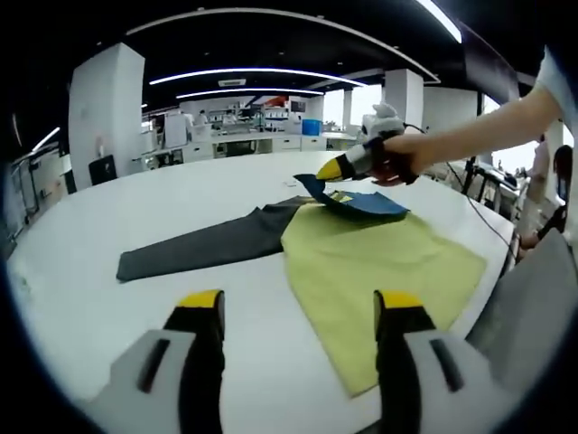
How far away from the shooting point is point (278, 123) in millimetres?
5815

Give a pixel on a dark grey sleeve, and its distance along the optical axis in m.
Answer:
[203, 246], 0.306 m

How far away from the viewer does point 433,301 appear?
7.71 inches

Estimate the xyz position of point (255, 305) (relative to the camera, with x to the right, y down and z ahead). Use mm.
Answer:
(-52, 115, 210)

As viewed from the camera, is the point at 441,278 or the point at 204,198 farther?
the point at 204,198

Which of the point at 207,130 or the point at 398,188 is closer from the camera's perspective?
the point at 398,188

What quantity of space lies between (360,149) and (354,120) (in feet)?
21.798

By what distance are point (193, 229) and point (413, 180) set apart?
0.437 m

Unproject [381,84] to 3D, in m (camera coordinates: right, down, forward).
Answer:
(2.654, -3.988, 4.569)

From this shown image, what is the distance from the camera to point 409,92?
323.2 centimetres

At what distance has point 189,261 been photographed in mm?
268

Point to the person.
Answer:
(540, 185)

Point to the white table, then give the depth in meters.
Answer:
(181, 194), 0.523 meters

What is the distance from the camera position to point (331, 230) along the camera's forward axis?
0.362 m

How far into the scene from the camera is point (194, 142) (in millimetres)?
2057

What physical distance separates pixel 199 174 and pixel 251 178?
26.4 centimetres

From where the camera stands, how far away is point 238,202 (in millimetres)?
481

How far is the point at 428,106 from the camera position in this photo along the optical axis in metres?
3.735

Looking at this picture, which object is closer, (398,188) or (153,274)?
(153,274)

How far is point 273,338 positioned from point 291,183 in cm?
49.6
